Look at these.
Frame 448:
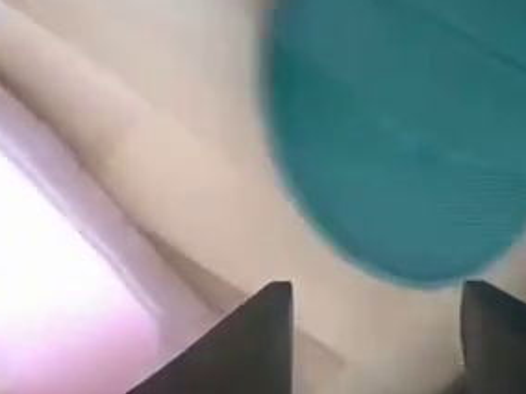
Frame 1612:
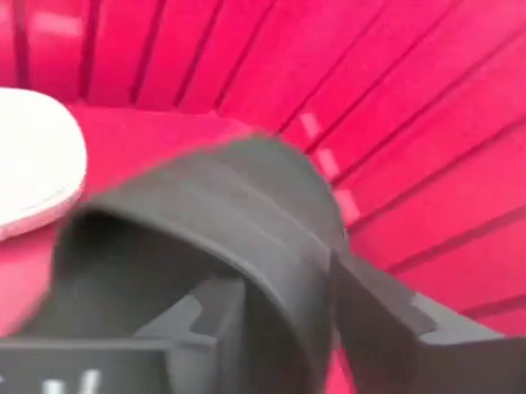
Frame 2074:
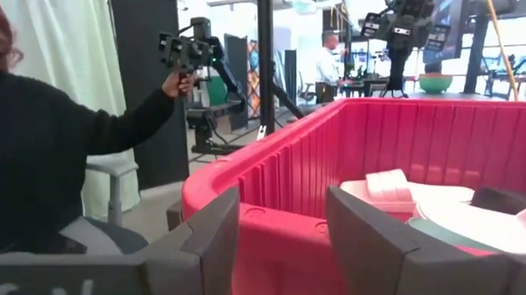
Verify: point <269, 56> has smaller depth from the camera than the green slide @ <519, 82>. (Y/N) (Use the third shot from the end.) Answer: N.
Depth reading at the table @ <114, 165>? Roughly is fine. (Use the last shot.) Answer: Maybe 96 cm.
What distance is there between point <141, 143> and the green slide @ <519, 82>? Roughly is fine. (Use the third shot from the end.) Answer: I'd say 12 cm.
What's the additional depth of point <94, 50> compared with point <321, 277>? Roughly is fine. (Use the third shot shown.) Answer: 191 cm.
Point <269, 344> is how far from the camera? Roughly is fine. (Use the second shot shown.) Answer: Roughly 9 cm.
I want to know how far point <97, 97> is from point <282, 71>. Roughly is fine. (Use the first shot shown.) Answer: It comes to 7 cm.
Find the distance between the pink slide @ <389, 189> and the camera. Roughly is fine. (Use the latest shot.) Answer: I'd estimate 49 cm.
